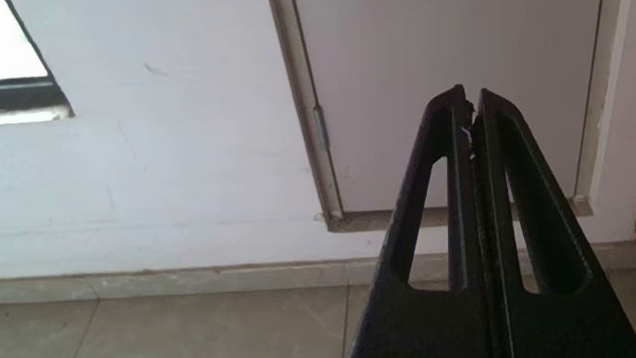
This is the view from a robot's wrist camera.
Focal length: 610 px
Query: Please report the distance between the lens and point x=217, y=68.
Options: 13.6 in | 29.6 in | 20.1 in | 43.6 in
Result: 43.6 in
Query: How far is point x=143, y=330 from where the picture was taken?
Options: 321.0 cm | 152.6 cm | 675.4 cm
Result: 152.6 cm
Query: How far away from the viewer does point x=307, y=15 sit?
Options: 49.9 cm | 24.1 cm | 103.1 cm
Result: 103.1 cm
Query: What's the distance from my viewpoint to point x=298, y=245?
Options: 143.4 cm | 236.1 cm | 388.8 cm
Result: 143.4 cm
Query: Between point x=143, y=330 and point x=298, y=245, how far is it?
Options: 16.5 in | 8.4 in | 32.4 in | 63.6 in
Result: 16.5 in
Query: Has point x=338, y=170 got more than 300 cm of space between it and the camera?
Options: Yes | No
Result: No
